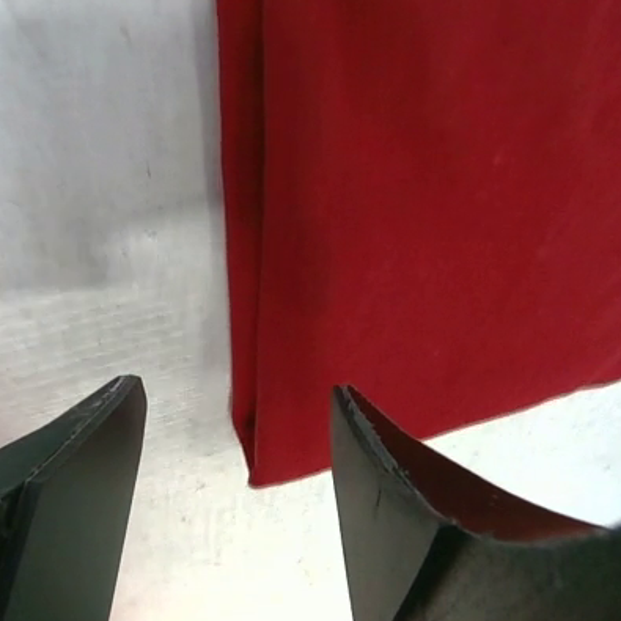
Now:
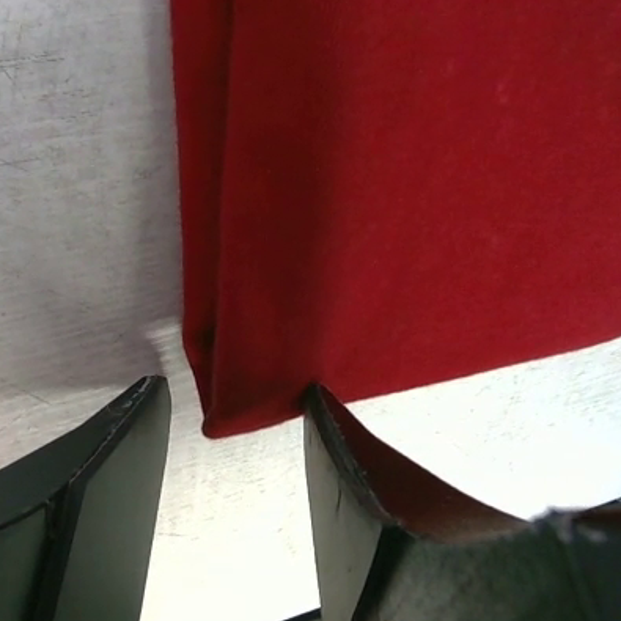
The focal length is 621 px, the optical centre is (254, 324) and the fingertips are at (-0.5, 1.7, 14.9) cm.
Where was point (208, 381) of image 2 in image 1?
[252, 446]
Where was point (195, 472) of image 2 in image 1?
[235, 514]
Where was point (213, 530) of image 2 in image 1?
[246, 561]
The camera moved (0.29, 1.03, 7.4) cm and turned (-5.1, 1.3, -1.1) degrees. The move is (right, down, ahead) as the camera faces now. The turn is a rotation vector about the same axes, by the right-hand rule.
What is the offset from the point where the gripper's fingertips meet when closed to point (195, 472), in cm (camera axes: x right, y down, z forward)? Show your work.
Same point in image 1: (235, 514)
Lens distortion: small
Without the rotation = (235, 514) rotated by (5.1, -1.3, 1.1) degrees = (218, 455)
Parallax in x = 218 - 195 = 23 px
Pixels from centre = 218 - 254 = -36 px
Depth = (focal length × move right - pixels from centre × move ahead) / parallax = (621 × 0.29 - (-36) × 7.4) / 23 = (180.09 - (-266.4)) / 23 = 446.49 / 23 = 19.4 cm
Right of the camera = (x - centre x) × depth / focal length = (195 - 254) × 19.4 / 621 = -1.8 cm
Down from the camera = (y - centre y) × depth / focal length = (472 - 324) × 19.4 / 621 = 4.6 cm
Offset = (right, down, depth) - fingertips = (-1.8, 4.6, 19.4) - (-0.5, 1.7, 14.9) = (-1.3, 2.9, 4.5) cm
Between the fingers? no
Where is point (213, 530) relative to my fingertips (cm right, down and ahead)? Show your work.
Same point in image 1: (246, 561)
Lens distortion: small
Without the rotation = (246, 561) rotated by (5.1, -1.3, 1.1) degrees = (228, 499)
Parallax in y = 499 - 530 = -31 px
Pixels from centre = 499 - 324 = 175 px
Depth = (focal length × move down - pixels from centre × move ahead) / parallax = (621 × 1.03 - 175 × 7.4) / (-31) = (639.63 - 1295) / (-31) = -655.37 / (-31) = 21.1 cm
Right of the camera = (x - centre x) × depth / focal length = (213 - 254) × 21.1 / 621 = -1.4 cm
Down from the camera = (y - centre y) × depth / focal length = (530 - 324) × 21.1 / 621 = 7.0 cm
Offset = (right, down, depth) - fingertips = (-1.4, 7.0, 21.1) - (-0.5, 1.7, 14.9) = (-0.9, 5.3, 6.2) cm
Between the fingers? no
